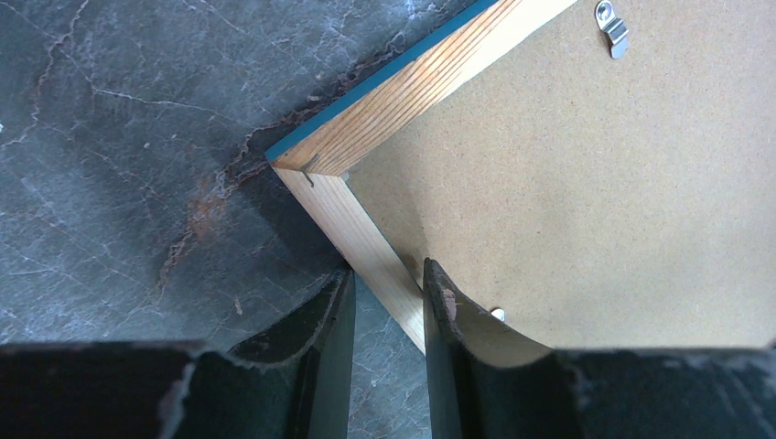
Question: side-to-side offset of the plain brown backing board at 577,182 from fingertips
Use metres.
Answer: Right: 0.080 m.

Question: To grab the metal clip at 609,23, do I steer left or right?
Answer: Right.

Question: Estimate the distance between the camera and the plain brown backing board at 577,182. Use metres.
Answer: 0.167 m.

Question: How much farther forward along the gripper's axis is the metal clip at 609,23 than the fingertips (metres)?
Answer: 0.069 m.

